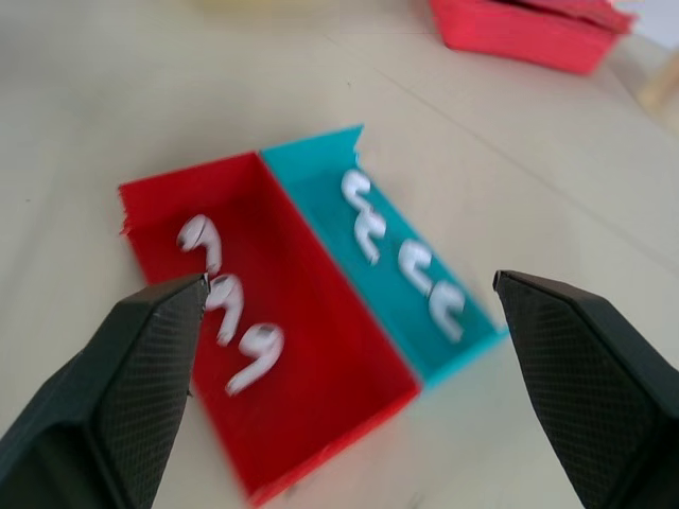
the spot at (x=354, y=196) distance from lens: 27.5 cm
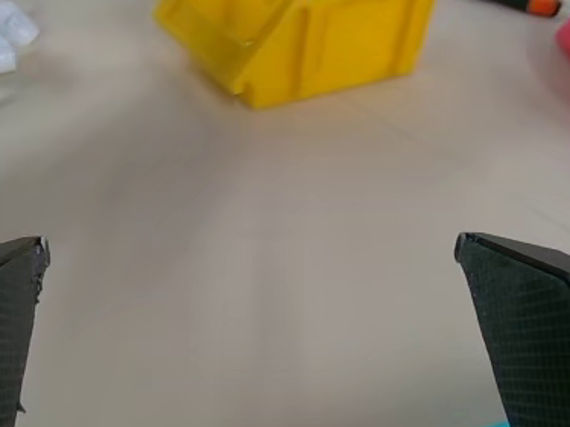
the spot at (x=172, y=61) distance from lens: 47.5 cm
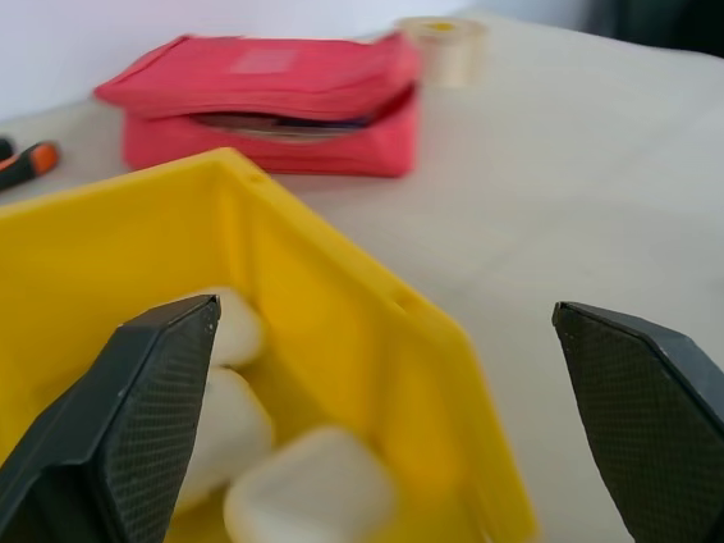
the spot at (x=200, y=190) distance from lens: 22.9 cm
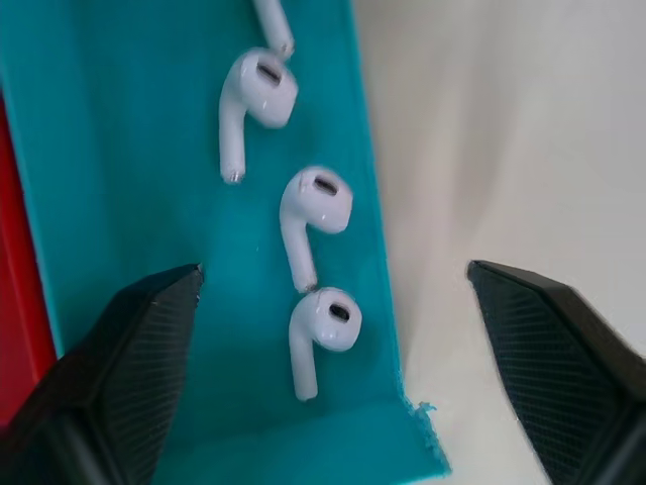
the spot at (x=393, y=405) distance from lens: 13.3 cm
